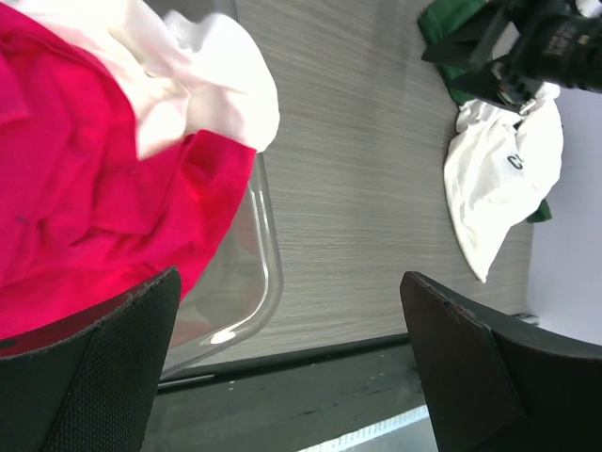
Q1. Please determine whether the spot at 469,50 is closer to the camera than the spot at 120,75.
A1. no

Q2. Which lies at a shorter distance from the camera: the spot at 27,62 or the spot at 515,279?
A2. spot at 27,62

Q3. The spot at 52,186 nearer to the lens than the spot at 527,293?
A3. yes

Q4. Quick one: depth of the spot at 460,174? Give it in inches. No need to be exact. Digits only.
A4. 23

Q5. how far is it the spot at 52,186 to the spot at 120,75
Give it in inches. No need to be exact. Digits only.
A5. 4

